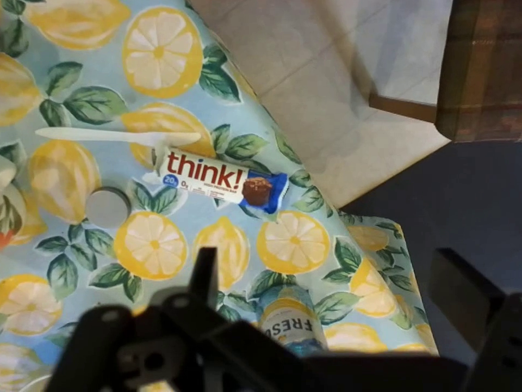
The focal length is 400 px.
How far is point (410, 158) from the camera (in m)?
1.203
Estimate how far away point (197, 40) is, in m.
0.359
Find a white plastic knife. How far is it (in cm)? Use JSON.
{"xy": [119, 135], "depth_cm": 38.2}
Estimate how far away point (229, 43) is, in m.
1.057
